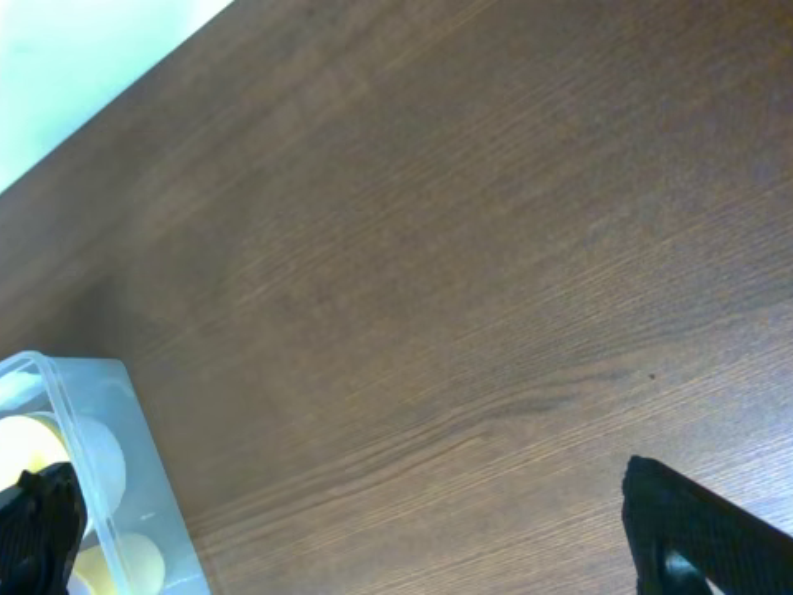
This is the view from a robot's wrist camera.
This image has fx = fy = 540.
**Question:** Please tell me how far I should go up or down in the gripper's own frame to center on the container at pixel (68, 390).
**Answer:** down by 16.4 cm

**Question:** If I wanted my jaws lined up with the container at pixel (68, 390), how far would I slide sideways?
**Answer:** left by 20.9 cm

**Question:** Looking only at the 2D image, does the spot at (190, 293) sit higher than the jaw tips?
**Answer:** yes

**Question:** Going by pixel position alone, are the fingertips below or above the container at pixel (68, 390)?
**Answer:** below

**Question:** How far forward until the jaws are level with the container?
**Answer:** approximately 26.6 cm

